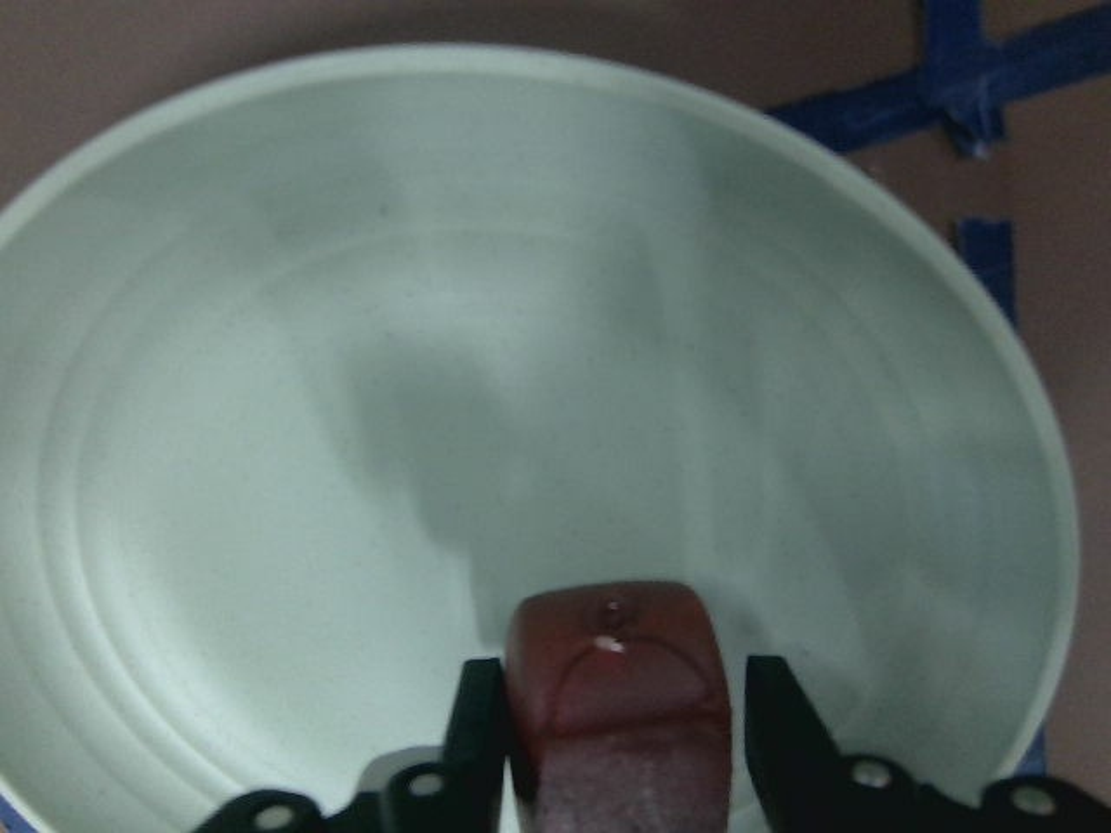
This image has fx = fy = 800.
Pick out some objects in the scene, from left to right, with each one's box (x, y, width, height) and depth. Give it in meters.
1. white bowl: [0, 47, 1078, 786]; 0.139 m
2. blue tape: [769, 0, 342, 156]; 0.122 m
3. blue tape: [957, 219, 60, 106]; 0.133 m
4. blue tape: [1016, 731, 33, 45]; 0.185 m

